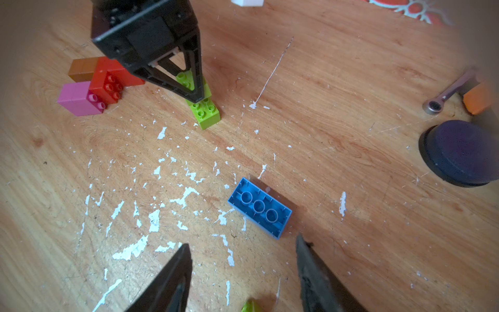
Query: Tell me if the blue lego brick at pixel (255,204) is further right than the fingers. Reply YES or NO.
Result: YES.
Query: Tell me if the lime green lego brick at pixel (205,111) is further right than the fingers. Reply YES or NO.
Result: NO.
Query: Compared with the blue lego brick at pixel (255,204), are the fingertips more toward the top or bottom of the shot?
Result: Bottom.
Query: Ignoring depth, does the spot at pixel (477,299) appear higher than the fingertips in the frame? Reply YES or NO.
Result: NO.
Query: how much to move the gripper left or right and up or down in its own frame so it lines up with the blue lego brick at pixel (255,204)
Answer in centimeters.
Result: 1.3cm to the right and 6.4cm down.
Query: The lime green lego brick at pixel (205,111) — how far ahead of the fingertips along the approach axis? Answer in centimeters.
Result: Approx. 19.8cm.
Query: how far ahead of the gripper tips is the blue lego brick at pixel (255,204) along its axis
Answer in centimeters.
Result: Approx. 10.6cm.
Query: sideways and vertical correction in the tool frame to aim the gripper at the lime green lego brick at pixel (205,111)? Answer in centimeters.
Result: 6.1cm to the left and 2.2cm up.
